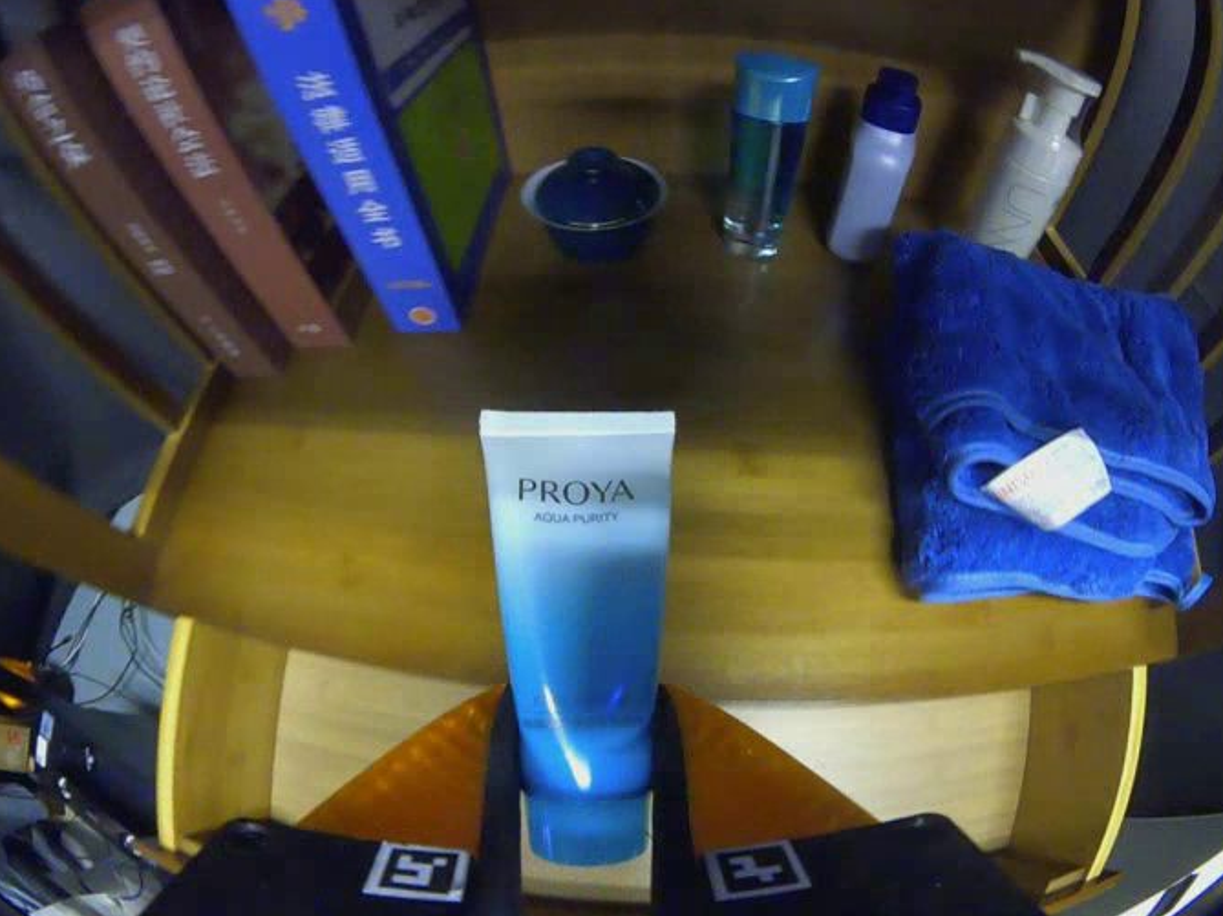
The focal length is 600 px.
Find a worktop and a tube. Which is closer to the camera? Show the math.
Worktop: pixel (320, 509), depth ~ 26.7 cm
Tube: pixel (578, 582), depth ~ 10.6 cm
Compare the depths: 10.6 < 26.7
Closer to the camera: tube
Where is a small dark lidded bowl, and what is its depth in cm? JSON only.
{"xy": [593, 202], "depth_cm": 28.3}
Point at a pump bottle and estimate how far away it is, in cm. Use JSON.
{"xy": [1031, 152], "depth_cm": 20.1}
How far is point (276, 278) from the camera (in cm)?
25.4
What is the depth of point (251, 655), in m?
0.296
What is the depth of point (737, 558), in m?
0.242
